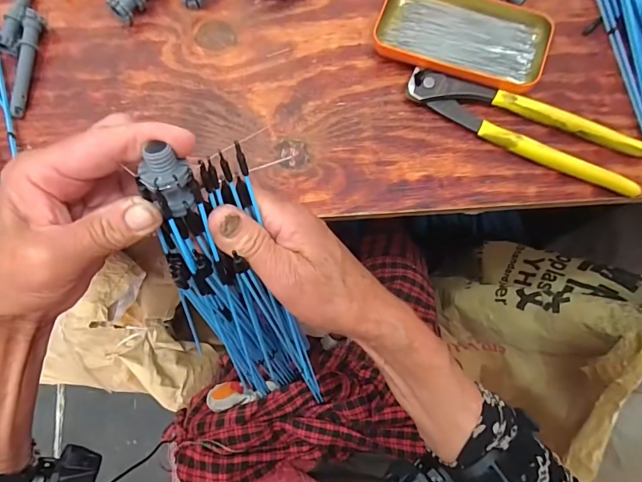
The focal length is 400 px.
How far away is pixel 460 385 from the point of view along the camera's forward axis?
251 mm

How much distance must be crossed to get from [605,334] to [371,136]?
402 mm

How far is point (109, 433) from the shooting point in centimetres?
97.6

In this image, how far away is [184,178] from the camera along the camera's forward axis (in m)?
0.200

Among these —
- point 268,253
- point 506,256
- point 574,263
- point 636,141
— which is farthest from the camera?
point 506,256

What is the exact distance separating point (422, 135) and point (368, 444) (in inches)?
12.59

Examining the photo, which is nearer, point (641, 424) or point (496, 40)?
point (496, 40)

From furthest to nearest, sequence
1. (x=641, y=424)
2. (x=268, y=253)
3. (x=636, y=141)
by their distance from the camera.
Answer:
(x=641, y=424)
(x=636, y=141)
(x=268, y=253)

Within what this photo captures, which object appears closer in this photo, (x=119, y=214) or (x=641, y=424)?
(x=119, y=214)

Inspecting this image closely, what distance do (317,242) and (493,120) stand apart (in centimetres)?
22.0

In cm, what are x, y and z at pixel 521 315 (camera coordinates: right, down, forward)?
(32.1, 12.0, 62.4)

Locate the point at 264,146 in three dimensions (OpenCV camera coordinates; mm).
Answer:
(-49, -82, 351)

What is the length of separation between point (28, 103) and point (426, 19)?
369 mm

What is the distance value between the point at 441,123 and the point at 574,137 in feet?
0.376

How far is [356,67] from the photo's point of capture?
1.217ft

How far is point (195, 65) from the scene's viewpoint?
0.375 m

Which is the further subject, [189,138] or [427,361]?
[427,361]

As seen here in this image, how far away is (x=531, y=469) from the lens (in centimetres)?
24.9

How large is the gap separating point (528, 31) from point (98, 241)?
0.387 meters

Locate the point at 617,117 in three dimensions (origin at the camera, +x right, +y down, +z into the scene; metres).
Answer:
(0.256, -0.106, 0.348)

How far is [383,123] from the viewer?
353 millimetres

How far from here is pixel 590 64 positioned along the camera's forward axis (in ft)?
1.214

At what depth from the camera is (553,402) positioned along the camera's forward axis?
0.668 metres
